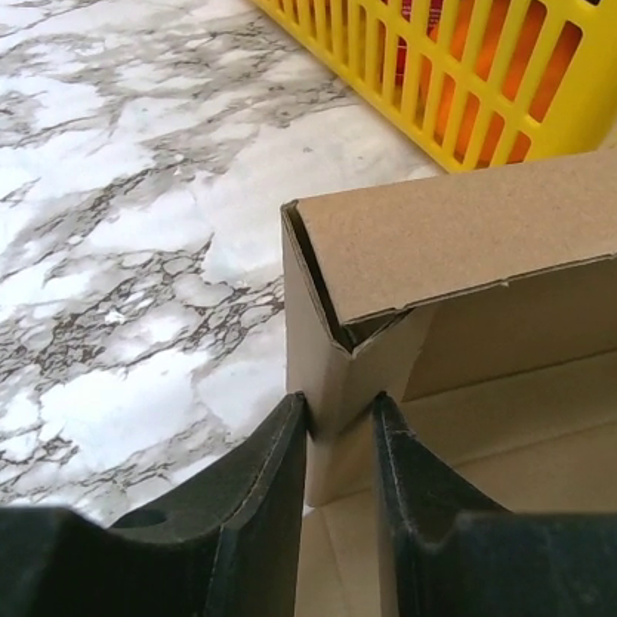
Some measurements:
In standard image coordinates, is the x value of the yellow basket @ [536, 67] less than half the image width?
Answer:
no
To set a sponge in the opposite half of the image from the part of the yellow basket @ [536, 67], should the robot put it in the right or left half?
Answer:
left
